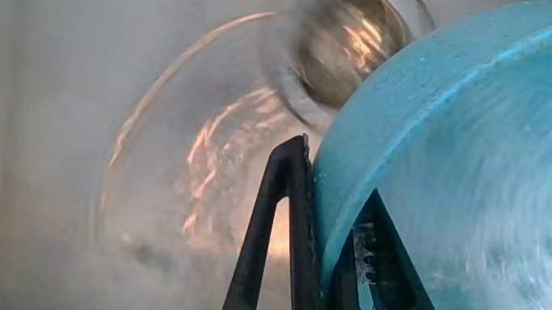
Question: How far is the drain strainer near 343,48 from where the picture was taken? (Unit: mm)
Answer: Roughly 366 mm from the viewpoint.

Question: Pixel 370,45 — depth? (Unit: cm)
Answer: 36.9 cm.

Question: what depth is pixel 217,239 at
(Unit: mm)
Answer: Close to 367 mm.

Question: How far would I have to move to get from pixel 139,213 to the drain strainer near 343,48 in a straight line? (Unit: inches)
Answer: Close to 7.0 in.

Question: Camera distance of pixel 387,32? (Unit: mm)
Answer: Depth: 370 mm.

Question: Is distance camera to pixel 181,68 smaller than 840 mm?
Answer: Yes

